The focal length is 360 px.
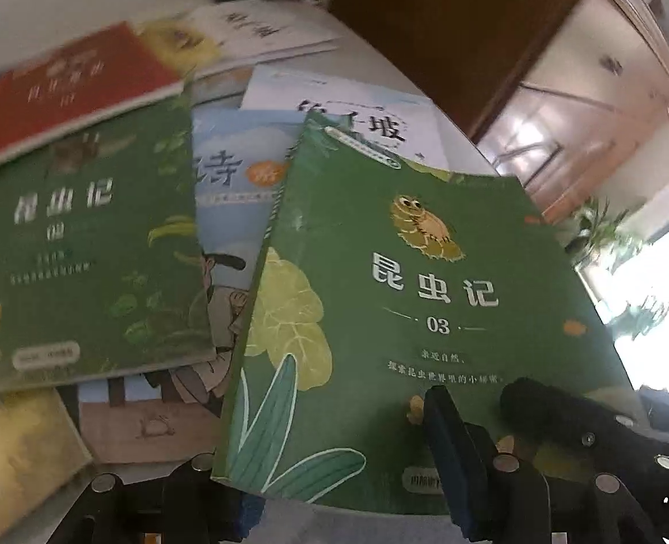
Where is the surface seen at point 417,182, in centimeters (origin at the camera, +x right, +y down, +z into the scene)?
(5.2, -5.7, 21.4)

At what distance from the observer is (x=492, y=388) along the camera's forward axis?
12.7 centimetres

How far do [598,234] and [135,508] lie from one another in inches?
61.37

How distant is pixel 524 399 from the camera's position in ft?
0.35

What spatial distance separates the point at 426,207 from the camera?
0.648 feet

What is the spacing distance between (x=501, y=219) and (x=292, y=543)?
21.2 cm

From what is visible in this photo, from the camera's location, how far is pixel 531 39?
232 millimetres

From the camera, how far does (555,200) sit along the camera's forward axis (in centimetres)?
83.9

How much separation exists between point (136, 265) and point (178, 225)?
2.9cm

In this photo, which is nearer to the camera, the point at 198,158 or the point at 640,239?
the point at 198,158

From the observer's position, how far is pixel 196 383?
13.9 cm

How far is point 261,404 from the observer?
0.299ft

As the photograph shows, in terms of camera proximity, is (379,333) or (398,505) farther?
(379,333)

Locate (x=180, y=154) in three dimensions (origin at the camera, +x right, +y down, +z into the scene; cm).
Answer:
(-9.0, -6.9, 18.5)

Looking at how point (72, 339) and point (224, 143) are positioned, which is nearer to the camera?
point (72, 339)

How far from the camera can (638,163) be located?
37.52 inches

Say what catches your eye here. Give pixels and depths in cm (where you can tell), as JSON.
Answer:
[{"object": "pale blue book", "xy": [348, 121]}, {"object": "wooden cabinet", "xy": [445, 6], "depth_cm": 28.9}, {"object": "red book", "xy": [71, 87]}]

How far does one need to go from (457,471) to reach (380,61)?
1.250ft
